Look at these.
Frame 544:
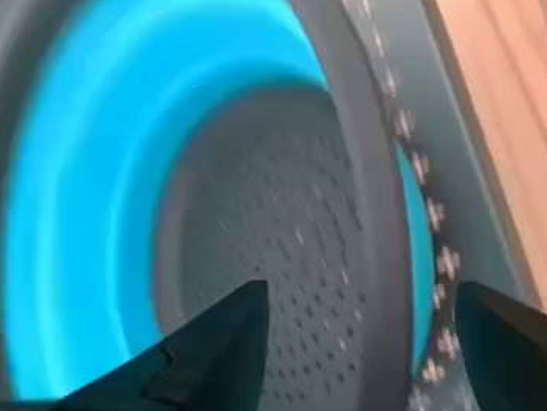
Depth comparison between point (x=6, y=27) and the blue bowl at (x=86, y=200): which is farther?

The blue bowl at (x=86, y=200).

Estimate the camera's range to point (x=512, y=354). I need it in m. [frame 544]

0.077 m.

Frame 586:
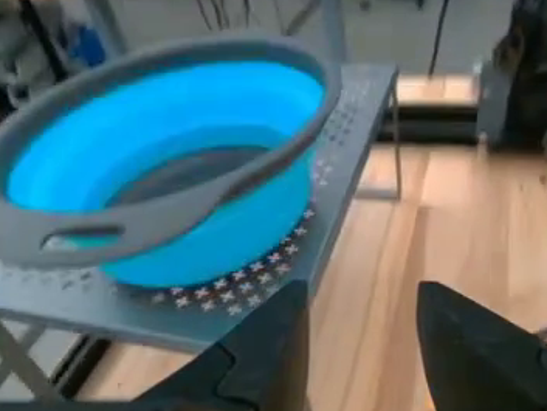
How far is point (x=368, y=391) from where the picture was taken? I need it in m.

0.377 m.

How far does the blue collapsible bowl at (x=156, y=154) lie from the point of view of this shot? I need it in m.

0.367 m.

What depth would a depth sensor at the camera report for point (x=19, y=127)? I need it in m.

0.309 m.

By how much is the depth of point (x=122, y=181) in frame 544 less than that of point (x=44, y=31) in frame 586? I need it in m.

2.571 m.

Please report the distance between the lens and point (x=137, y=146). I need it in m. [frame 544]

0.209 m.

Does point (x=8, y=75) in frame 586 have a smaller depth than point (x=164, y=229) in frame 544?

No.

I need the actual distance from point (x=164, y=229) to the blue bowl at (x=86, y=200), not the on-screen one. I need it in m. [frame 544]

0.033 m.

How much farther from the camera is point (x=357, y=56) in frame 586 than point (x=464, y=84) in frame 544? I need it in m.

2.693 m.

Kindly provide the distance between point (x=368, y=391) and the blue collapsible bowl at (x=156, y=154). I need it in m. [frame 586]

0.237 m.

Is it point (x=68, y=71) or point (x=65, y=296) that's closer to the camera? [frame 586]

Point (x=65, y=296).

